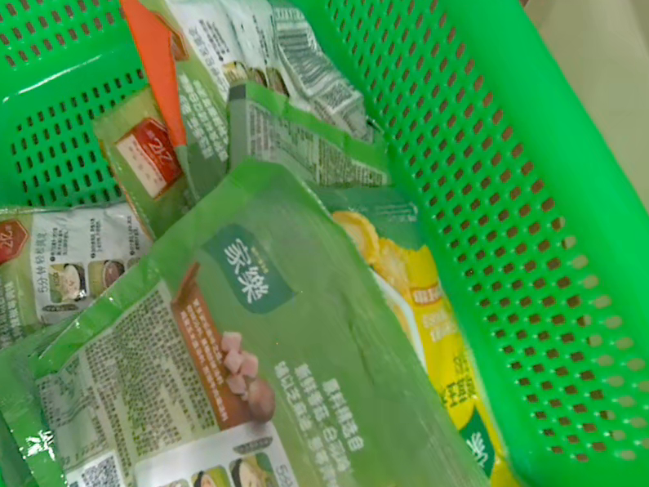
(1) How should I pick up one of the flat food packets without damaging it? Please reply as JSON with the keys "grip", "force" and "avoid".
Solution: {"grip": "pinch a sealed edge or corner", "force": "gentle but firm", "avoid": "squeezing the middle hard or puncturing the film"}
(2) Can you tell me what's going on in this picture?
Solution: Several food packets with Chinese writing, mostly green with one yellow, are piled in a bright green perforated basket.
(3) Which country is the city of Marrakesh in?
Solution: Morocco
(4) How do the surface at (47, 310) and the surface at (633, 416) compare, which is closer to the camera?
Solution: the surface at (633, 416)
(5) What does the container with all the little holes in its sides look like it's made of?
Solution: Green plastic
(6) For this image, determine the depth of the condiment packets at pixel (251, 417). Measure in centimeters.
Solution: 17.2 cm
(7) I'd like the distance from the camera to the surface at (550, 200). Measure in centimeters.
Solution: 20.9 cm
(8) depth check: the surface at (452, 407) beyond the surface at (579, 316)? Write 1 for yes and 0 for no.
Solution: 1
